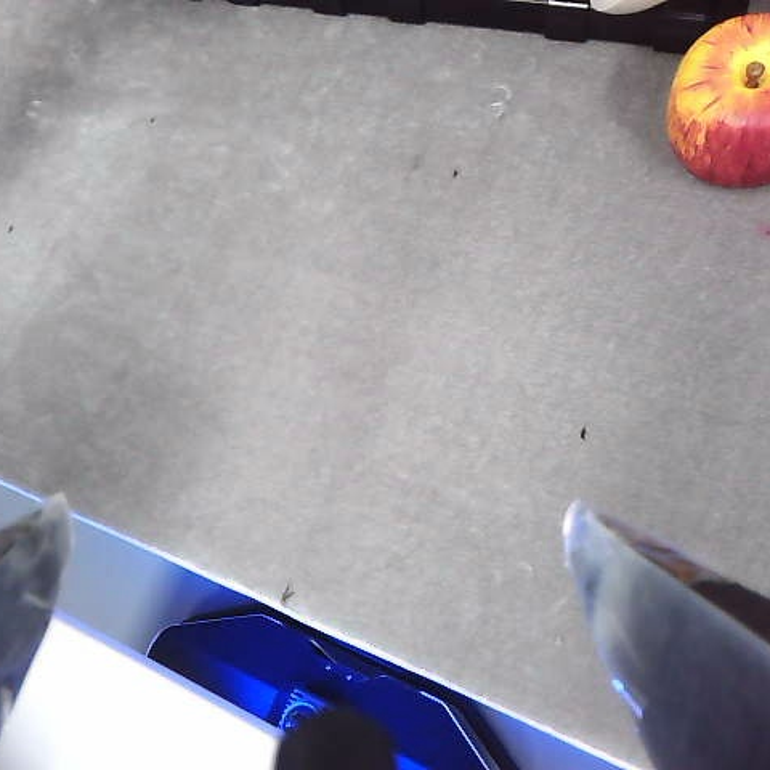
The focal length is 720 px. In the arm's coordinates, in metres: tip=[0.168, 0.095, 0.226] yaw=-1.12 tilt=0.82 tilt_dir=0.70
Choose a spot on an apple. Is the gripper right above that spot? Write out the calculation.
Apple: pixel (748, 89)
Spot straight below the gripper: (445, 632)
Gap right in the image ≈ 0.156 m
Gap up in the image ≈ 0.227 m
Image right, in the arm's axes = (cos(yaw), sin(yaw)) = (cos(-1.12), sin(-1.12)) = (0.436, -0.900)
Image up, in the arm's axes = (-sin(yaw), cos(yaw)) = (0.900, 0.436)
Move = gap right × image right + gap up × image up = 0.156 × (0.436, -0.900) + 0.227 × (0.900, 0.436) = (0.272, -0.041) m
New position = tip + move = (0.168, 0.095) + (0.272, -0.041) = (0.440, 0.054) m
Length of the move = √(0.272² + (-0.041)²) = 0.275 m
Lined up (within 0.02 m)? 0.275 ≥ 0.02, so no
